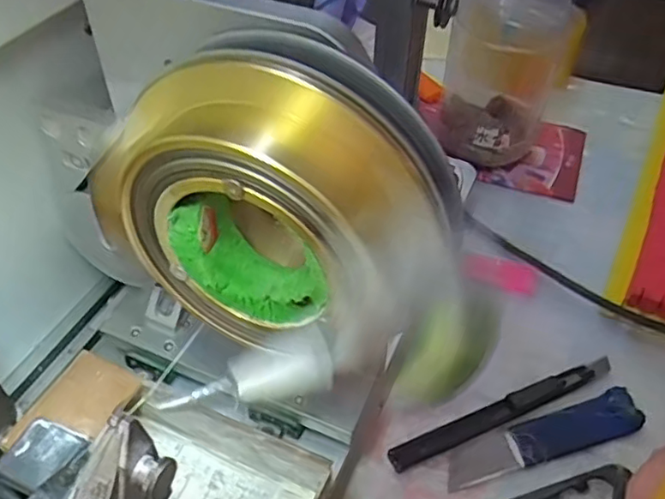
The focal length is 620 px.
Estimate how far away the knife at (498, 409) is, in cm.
32.4
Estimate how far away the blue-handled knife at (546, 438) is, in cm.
31.1
